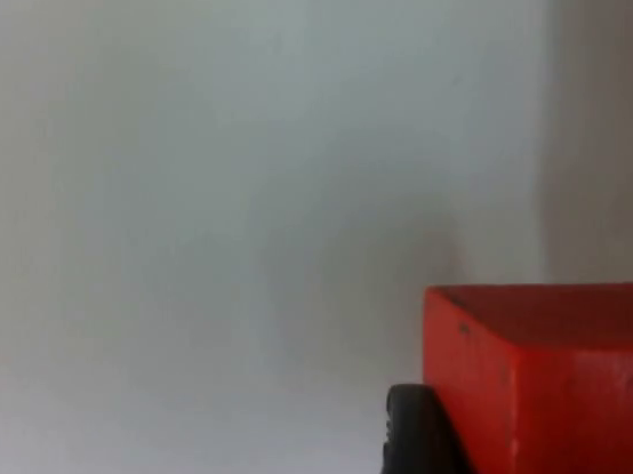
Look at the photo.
Range to the surface at (197, 66)?
(a) 65 cm (b) 34 cm (c) 17 cm (d) 126 cm
(c) 17 cm
Camera-to-surface at (278, 231) range?
(a) 5 cm (b) 9 cm (c) 18 cm
(c) 18 cm
camera to the surface at (375, 223) distance pls
(a) 10 cm (b) 33 cm (c) 18 cm (d) 59 cm
(c) 18 cm
i need the depth for the red cube at pixel (555, 393)
(a) 1 cm (b) 4 cm (c) 3 cm (d) 8 cm
(d) 8 cm
